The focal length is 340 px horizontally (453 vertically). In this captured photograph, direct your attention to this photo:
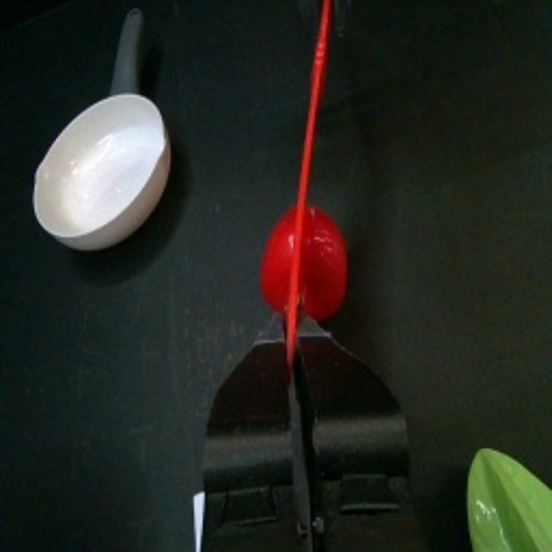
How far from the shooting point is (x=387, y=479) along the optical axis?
0.07m

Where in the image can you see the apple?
(307, 261)

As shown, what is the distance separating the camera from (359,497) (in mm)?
73

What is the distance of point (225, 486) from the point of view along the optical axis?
74mm

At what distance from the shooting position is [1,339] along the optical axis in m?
0.26
